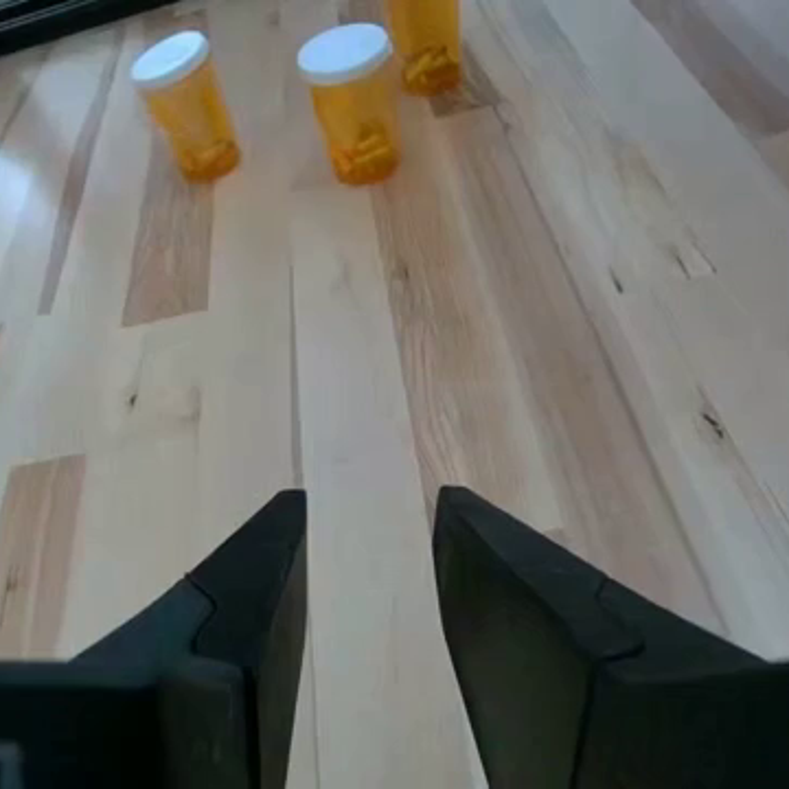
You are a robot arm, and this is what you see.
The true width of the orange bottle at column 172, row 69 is 4 cm.
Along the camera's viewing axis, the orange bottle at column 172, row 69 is 37 cm out.
